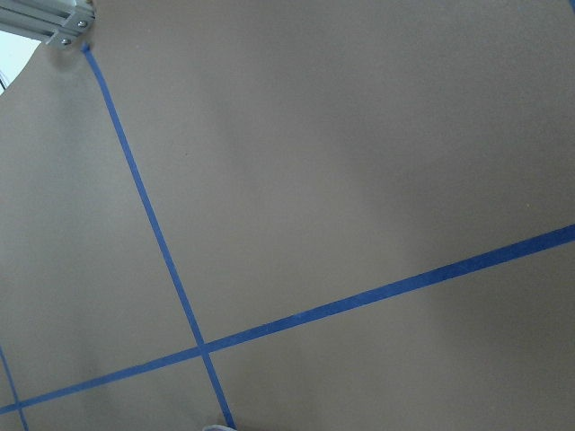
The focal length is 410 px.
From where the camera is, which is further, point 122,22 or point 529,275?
point 122,22

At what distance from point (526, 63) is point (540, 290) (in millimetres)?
150

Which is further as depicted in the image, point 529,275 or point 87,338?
point 87,338

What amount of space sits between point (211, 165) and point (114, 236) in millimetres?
164

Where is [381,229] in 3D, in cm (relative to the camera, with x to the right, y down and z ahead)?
(7.4, 1.2, 32.6)

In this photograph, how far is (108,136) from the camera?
0.464 metres

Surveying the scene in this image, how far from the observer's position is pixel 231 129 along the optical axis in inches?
15.12

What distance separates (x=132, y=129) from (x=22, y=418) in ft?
1.597

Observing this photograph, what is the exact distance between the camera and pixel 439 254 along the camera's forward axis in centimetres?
30.6

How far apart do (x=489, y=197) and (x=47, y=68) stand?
1.672 feet

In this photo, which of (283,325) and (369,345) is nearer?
(369,345)

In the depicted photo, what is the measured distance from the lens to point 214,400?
426mm

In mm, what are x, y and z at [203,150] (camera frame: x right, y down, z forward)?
(-82, -62, 402)

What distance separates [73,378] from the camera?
1.771 feet

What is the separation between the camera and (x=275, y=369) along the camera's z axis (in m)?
0.385

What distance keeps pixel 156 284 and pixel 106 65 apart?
245 millimetres

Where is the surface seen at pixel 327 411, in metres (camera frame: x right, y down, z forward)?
(0.035, 0.174, 0.364)

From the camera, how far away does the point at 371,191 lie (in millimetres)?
327

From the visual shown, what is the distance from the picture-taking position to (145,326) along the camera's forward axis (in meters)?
0.464

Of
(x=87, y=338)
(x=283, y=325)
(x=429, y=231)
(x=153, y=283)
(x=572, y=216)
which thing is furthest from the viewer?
(x=87, y=338)

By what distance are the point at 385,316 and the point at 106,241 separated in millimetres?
331

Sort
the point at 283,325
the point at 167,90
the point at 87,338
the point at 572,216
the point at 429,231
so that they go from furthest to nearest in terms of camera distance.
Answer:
1. the point at 87,338
2. the point at 167,90
3. the point at 283,325
4. the point at 429,231
5. the point at 572,216

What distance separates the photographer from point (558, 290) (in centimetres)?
27.2
